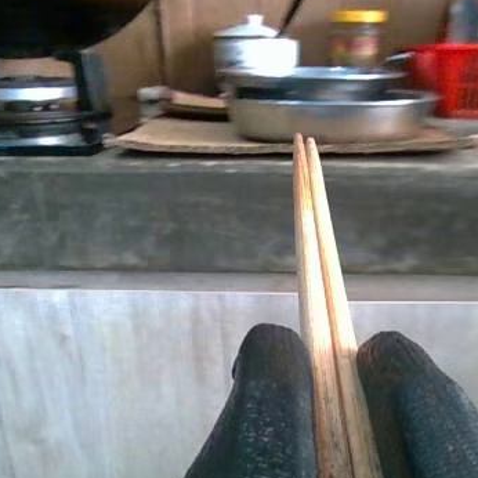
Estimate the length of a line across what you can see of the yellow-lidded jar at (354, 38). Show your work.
Real size ~ 7.0 cm
Edges: (330, 38), (381, 38)
Size in the image = 381 - 330 = 51 px
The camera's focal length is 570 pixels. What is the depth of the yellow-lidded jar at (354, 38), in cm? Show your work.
Distance from the camera = focal length * real size / size in the image = 570 * 7.0 / 51 = 78.2 cm
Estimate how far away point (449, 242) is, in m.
0.39
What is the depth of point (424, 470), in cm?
6.4
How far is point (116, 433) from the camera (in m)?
0.48
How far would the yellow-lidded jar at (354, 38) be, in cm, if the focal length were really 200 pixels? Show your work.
Distance from the camera = focal length * real size / size in the image = 200 * 7.0 / 51 = 27.5 cm
